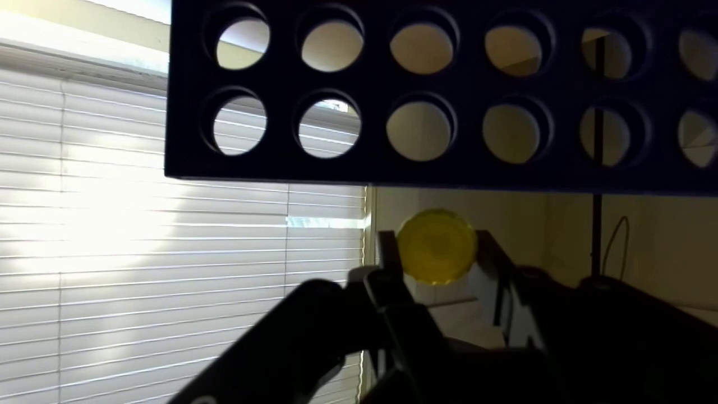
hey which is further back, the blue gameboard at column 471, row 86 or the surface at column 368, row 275 the blue gameboard at column 471, row 86
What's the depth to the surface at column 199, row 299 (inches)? roughly 24.7in
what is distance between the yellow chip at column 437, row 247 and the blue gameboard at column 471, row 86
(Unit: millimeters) roughly 60mm
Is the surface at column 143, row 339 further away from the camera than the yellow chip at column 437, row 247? yes
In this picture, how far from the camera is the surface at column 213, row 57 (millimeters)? roughly 155mm
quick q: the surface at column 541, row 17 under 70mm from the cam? no
